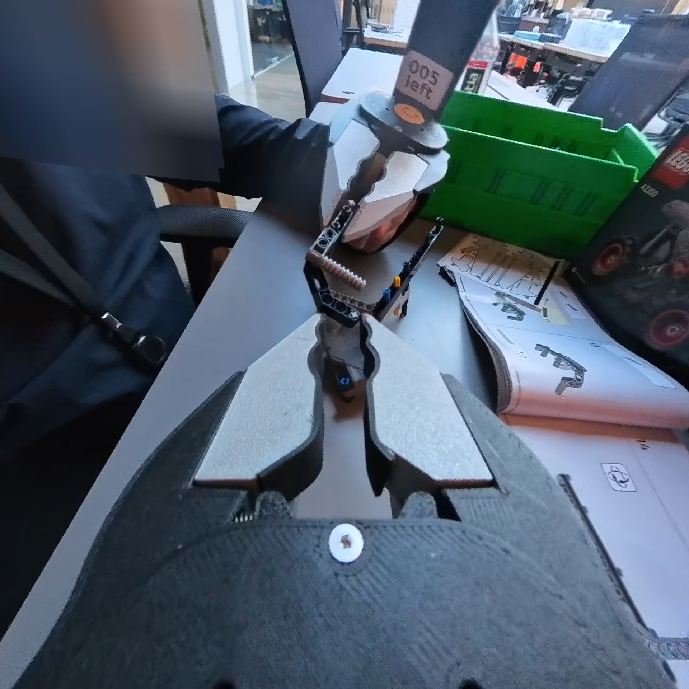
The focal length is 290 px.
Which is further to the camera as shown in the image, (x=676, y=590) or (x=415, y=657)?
(x=676, y=590)

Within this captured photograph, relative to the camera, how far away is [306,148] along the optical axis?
0.322m

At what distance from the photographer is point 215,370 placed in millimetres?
208

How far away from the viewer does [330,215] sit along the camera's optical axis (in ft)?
0.549

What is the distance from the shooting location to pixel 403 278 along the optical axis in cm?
22.2

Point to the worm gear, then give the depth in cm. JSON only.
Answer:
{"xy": [341, 270], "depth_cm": 15.7}

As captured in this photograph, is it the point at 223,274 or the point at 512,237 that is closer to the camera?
the point at 223,274

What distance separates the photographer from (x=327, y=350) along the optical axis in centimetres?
19.9

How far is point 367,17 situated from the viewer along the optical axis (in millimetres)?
4132

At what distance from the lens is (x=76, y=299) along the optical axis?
21.5 centimetres

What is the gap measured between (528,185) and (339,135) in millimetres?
229

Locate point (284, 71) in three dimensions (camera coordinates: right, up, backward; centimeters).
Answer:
(-92.6, 423.1, -448.1)

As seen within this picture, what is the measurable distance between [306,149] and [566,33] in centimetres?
413.5

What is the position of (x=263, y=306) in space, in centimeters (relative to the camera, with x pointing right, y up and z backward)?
(-7.1, 3.3, -25.2)

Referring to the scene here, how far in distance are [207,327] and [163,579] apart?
0.210 metres

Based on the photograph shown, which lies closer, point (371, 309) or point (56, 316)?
point (371, 309)

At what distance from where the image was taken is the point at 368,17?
414.0 centimetres

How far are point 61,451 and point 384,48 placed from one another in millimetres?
3385
